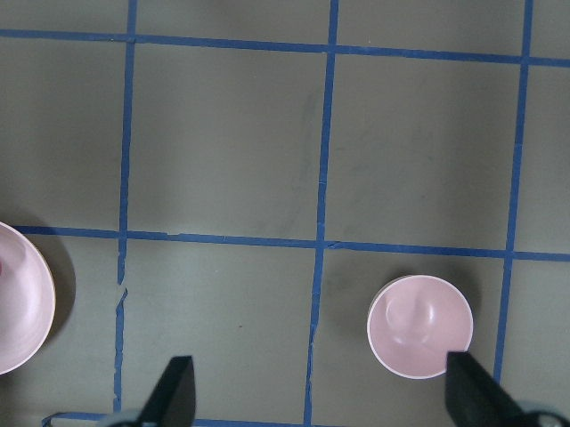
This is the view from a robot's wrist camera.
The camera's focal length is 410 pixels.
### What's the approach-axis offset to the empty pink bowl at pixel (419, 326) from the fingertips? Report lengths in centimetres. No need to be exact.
About 35 centimetres.

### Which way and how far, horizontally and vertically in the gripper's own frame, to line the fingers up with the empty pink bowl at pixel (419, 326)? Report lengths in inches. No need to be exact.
Move the gripper 6 inches right and 5 inches down.

